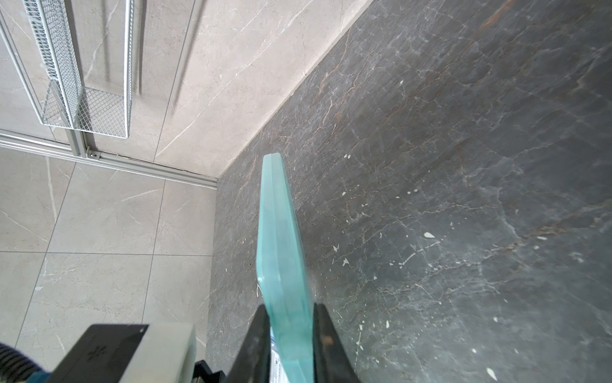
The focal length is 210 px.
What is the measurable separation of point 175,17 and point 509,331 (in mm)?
578

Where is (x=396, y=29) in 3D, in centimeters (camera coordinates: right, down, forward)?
(13.9, -20.6, 29.2)

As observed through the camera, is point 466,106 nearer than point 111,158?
Yes

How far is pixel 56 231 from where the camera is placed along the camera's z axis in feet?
1.987

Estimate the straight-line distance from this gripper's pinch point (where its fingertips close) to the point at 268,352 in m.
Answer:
0.029

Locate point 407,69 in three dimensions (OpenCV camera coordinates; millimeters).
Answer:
(142, -143, 268)

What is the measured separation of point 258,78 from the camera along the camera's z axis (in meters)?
0.487

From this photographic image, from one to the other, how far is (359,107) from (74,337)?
865 mm

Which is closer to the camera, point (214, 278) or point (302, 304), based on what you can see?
point (302, 304)

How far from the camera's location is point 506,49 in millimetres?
193

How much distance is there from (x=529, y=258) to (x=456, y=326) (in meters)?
0.078

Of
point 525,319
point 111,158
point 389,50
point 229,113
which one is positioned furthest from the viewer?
point 111,158

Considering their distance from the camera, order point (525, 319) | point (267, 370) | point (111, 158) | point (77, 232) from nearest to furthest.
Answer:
point (267, 370) → point (525, 319) → point (77, 232) → point (111, 158)

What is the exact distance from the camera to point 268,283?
3.04 inches

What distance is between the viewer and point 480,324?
17.7 cm

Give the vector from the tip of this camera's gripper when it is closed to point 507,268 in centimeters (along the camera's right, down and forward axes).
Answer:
(16.9, 0.6, 7.5)

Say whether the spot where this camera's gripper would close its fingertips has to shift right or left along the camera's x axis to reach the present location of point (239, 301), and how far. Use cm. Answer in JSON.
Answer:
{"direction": "left", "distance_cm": 13.8}

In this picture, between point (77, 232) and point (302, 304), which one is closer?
point (302, 304)

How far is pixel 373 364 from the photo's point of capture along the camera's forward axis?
0.795 ft

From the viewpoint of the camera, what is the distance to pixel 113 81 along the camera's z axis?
476 millimetres

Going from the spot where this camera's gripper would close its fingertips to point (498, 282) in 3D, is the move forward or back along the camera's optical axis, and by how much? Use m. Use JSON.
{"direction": "forward", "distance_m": 0.078}

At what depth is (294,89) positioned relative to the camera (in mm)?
488

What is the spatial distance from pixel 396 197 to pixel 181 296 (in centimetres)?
76.1

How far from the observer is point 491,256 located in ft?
0.587

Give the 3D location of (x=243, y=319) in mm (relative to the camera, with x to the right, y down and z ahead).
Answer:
(-120, 277, 501)

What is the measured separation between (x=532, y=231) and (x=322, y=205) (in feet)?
0.765

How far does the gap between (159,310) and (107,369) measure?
2.461ft
